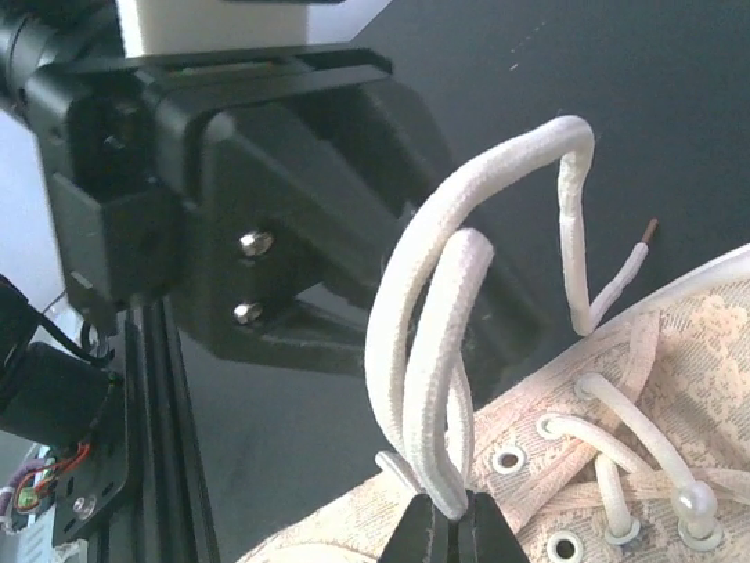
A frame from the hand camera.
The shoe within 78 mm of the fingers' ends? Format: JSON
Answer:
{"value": true}
